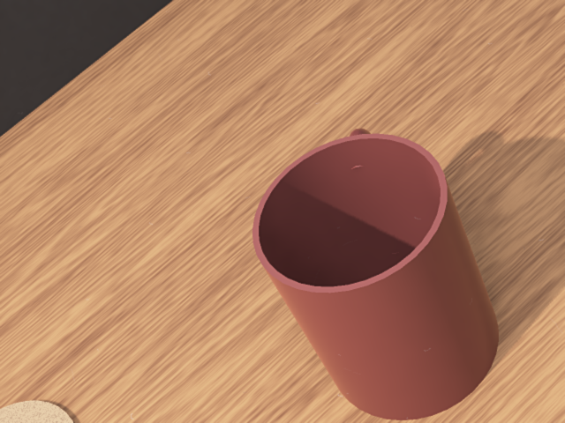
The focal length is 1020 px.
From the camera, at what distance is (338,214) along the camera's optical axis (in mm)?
515

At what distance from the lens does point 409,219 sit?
1.705ft

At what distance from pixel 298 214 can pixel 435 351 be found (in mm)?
94

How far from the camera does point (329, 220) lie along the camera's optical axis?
1.690 ft

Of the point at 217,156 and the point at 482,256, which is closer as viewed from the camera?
the point at 482,256

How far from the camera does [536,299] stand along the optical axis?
52.2cm

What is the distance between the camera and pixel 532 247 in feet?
1.783

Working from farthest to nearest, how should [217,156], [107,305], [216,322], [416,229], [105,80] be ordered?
[105,80] → [217,156] → [107,305] → [216,322] → [416,229]

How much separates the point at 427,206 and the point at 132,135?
0.293 m

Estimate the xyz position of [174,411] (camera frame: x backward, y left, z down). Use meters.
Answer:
(-0.558, 0.059, 0.110)

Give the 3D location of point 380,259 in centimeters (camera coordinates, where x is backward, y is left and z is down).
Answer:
(-54.7, -5.2, 2.6)

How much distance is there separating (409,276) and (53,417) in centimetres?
25.5

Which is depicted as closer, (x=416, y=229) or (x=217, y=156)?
(x=416, y=229)

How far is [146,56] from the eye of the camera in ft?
2.570

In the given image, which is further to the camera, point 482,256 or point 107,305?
point 107,305

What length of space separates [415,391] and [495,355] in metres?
0.052

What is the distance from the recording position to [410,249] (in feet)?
1.773

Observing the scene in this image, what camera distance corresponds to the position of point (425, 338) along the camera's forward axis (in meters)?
0.458

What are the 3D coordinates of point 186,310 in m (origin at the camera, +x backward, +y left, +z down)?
(-0.602, 0.056, 0.058)

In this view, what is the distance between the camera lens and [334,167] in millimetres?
494

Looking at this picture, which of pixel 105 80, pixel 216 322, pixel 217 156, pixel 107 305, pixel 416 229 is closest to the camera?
pixel 416 229

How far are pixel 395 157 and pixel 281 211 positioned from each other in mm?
60
